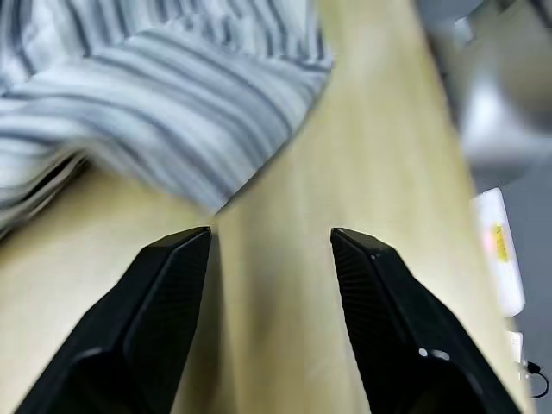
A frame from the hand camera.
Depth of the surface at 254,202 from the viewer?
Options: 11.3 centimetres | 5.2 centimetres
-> 11.3 centimetres
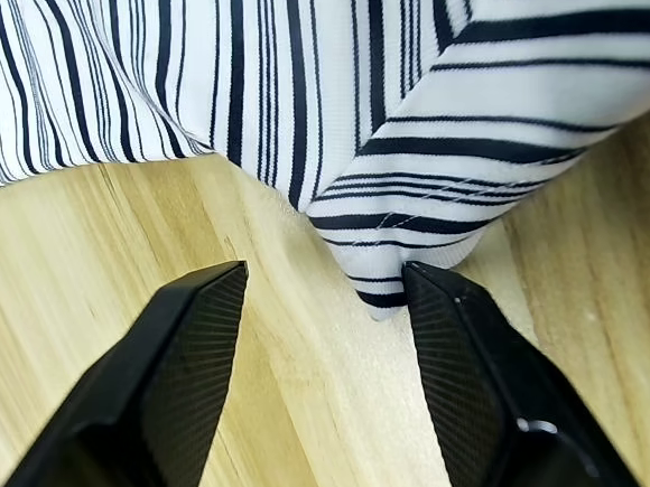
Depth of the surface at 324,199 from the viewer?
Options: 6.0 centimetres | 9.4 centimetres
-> 9.4 centimetres
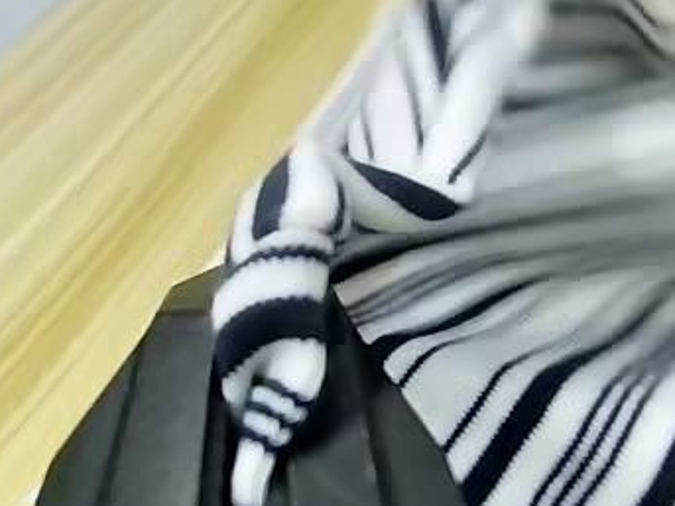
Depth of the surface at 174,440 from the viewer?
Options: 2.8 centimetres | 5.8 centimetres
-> 5.8 centimetres
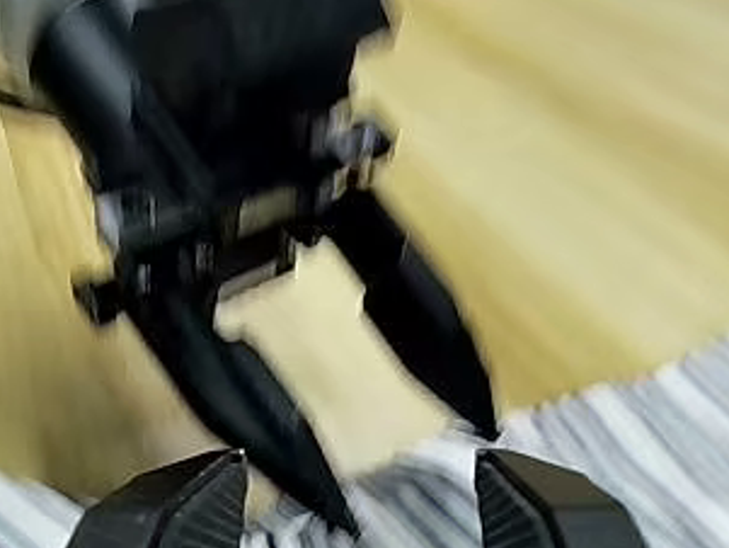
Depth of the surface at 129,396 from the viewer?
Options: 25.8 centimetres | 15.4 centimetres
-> 25.8 centimetres
